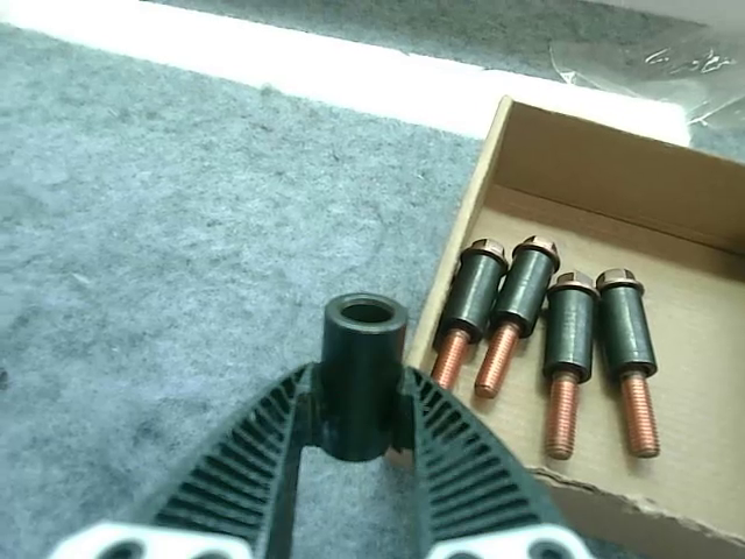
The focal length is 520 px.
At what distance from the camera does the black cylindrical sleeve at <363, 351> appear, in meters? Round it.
0.11
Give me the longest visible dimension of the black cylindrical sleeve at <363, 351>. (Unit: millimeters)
39
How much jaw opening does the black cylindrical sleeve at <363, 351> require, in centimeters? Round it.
2
